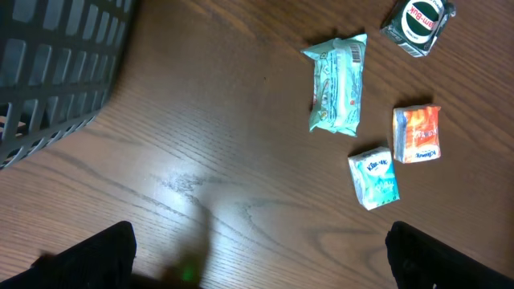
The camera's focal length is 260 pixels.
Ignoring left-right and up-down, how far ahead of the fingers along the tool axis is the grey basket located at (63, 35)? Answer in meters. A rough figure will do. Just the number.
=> 0.11
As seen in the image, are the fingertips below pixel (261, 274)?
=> no
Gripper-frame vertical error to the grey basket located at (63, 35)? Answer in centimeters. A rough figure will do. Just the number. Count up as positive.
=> 6
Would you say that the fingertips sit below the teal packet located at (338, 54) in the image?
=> yes
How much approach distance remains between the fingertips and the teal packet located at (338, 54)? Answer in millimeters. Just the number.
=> 245
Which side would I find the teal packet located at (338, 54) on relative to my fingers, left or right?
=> right
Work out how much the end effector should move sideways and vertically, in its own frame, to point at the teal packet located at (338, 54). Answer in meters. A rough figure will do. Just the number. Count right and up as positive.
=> (0.09, 0.03)
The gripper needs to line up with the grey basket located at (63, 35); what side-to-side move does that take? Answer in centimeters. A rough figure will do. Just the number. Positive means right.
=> -13
